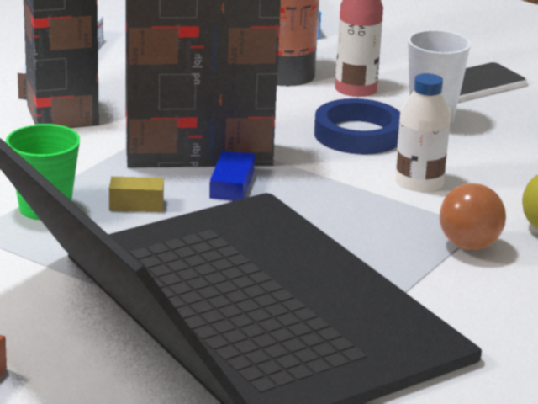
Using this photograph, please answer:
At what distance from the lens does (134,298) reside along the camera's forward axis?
50.75 inches

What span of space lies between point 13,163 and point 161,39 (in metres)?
0.386

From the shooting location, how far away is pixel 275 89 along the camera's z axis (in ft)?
5.517

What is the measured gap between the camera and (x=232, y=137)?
5.586ft

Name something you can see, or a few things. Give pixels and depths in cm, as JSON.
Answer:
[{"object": "laptop", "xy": [255, 300], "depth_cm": 144.7}]

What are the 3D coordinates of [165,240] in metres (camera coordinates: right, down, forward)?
(-0.102, 0.038, 1.543)

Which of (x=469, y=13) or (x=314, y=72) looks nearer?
(x=314, y=72)

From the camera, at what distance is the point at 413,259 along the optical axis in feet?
5.094

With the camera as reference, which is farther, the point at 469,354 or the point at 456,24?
the point at 456,24

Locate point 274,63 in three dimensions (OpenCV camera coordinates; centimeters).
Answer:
(0.6, -14.7, 166.7)

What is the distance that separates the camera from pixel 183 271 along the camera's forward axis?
1.488 metres

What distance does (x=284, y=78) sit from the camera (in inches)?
75.62

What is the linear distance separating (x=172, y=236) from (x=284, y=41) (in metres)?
0.431

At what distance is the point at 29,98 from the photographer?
1813 mm

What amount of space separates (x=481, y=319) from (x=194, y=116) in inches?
16.15

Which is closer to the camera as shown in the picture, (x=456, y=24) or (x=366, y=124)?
(x=366, y=124)

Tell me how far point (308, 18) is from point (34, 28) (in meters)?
0.349

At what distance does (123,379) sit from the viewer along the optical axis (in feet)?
4.430
